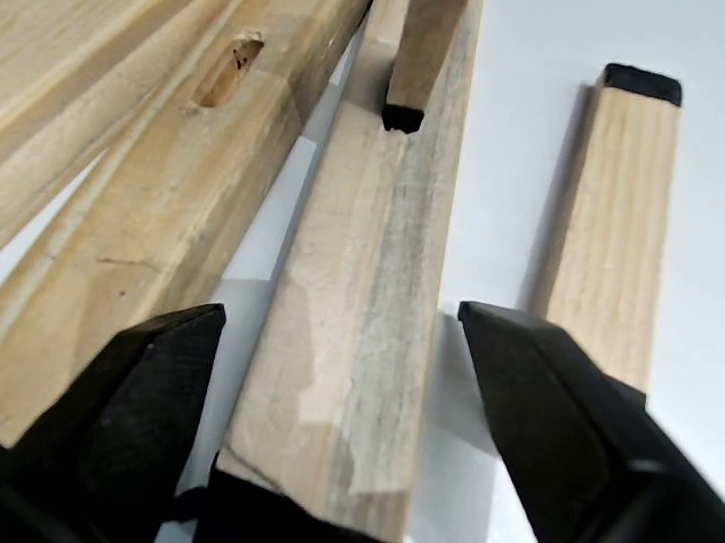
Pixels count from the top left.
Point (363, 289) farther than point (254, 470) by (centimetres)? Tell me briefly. Looks like 2.5 cm.
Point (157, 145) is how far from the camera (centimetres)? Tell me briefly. Depth: 11.5 cm.
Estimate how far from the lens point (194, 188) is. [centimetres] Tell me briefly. 10.7 cm or so.
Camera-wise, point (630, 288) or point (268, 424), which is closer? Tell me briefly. That's point (268, 424).
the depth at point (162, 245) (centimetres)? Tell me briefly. Somewhere near 9.8 cm.
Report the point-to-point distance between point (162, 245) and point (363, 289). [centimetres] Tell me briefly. About 5.8 cm apart.
